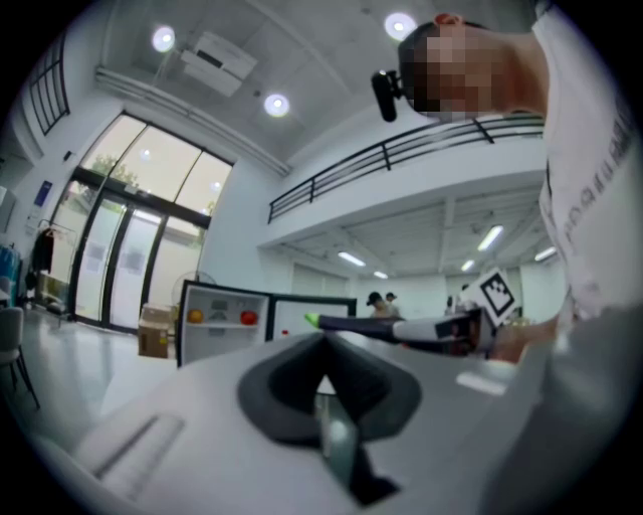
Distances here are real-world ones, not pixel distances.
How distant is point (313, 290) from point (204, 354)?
4150 mm

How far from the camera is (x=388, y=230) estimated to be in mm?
2852

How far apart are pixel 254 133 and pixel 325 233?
11.299 ft

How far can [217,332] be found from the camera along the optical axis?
65.8 centimetres

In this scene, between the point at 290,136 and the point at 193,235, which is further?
the point at 290,136

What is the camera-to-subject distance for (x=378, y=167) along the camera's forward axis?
80.67 inches

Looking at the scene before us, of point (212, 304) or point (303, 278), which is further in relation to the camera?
point (303, 278)

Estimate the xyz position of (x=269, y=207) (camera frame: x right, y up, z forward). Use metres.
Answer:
(-1.414, 1.309, 3.887)

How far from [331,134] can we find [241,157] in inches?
94.54

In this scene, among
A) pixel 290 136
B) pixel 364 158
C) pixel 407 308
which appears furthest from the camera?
pixel 407 308

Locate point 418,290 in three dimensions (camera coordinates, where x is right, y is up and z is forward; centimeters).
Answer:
(359.7, -128.3, 500.6)

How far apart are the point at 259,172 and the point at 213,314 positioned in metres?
4.230

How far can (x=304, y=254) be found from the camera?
14.737ft

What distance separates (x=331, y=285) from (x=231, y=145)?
523.2 centimetres

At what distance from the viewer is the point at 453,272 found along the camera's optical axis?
4.511 meters

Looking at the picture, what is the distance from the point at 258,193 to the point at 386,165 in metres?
3.163

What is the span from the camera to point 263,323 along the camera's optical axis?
683 mm

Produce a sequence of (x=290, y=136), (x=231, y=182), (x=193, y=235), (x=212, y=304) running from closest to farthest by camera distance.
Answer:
(x=212, y=304), (x=193, y=235), (x=231, y=182), (x=290, y=136)

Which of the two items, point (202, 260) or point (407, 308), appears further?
point (407, 308)

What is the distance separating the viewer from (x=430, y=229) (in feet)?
8.606

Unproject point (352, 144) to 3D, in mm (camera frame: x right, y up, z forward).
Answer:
(641, 2361, 2745)

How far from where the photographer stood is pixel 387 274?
5355 mm

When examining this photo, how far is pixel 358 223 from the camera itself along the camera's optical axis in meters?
2.759
